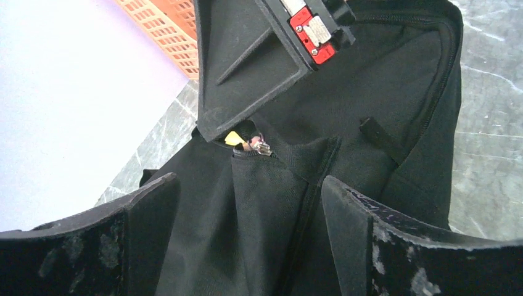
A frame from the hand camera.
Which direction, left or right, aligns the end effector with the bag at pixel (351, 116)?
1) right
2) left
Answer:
1
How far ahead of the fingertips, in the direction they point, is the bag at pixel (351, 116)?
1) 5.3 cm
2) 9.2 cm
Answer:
2
